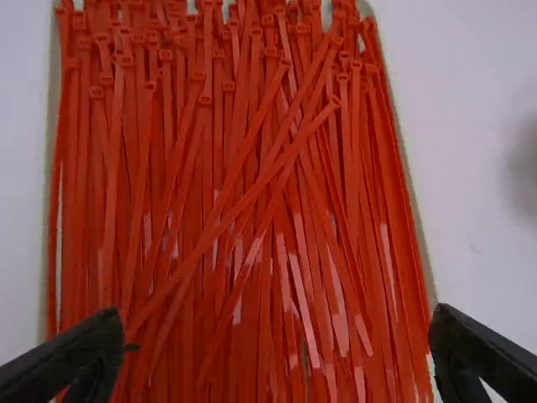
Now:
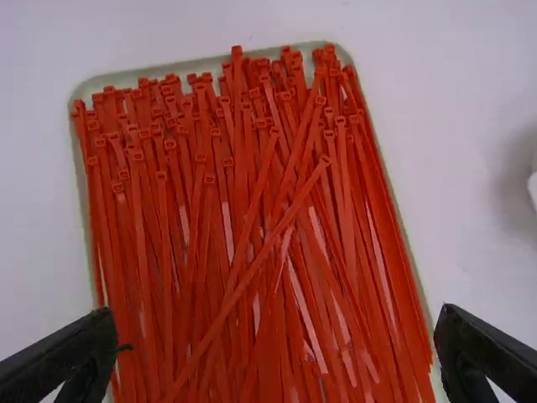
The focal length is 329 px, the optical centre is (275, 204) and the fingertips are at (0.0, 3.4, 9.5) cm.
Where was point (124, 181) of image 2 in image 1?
[105, 88]
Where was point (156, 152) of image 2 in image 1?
[148, 62]
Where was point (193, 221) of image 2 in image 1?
[179, 141]
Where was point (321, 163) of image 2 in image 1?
[330, 103]
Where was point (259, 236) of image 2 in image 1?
[253, 169]
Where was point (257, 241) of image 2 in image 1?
[249, 174]
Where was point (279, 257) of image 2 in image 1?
[273, 196]
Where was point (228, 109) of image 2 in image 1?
[236, 34]
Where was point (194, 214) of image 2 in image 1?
[181, 134]
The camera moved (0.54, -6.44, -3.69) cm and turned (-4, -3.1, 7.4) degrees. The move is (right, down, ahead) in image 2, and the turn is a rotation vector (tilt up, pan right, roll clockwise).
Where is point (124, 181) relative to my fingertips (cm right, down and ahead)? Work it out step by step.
Same point in image 1: (105, 88)
Lens distortion: small
Without the rotation = (105, 88) rotated by (4, 3.1, -7.4) degrees = (108, 87)
Disparity in y = 87 - 181 = -94 px
Pixels from centre = 87 - 204 = -117 px
Depth = (focal length × move down - pixels from centre × move ahead) / disparity = (329 × (-6.44) - (-117) × (-3.69)) / (-94) = (-2118.76 - 431.73) / (-94) = -2550.49 / (-94) = 27.1 cm
Right of the camera ≈ -12.6 cm
Down from the camera ≈ -1.9 cm
Offset = (right, down, depth) - fingertips = (-12.6, -1.9, 27.1) - (0.0, 3.4, 9.5) = (-12.6, -5.3, 17.6) cm
Between the fingers? no
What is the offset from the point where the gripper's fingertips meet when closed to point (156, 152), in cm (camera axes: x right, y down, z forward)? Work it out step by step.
Same point in image 1: (148, 62)
Lens distortion: small
Without the rotation = (148, 62) rotated by (4, 3.1, -7.4) degrees = (146, 54)
Disparity in y = 54 - 152 = -98 px
Pixels from centre = 54 - 204 = -150 px
Depth = (focal length × move down - pixels from centre × move ahead) / disparity = (329 × (-6.44) - (-150) × (-3.69)) / (-98) = (-2118.76 - 553.5) / (-98) = -2672.26 / (-98) = 27.3 cm
Right of the camera = (x - centre x) × depth / focal length = (156 - 275) × 27.3 / 329 = -9.9 cm
Down from the camera = (y - centre y) × depth / focal length = (152 - 204) × 27.3 / 329 = -4.3 cm
Offset = (right, down, depth) - fingertips = (-9.9, -4.3, 27.3) - (0.0, 3.4, 9.5) = (-9.9, -7.7, 17.8) cm
Between the fingers? no
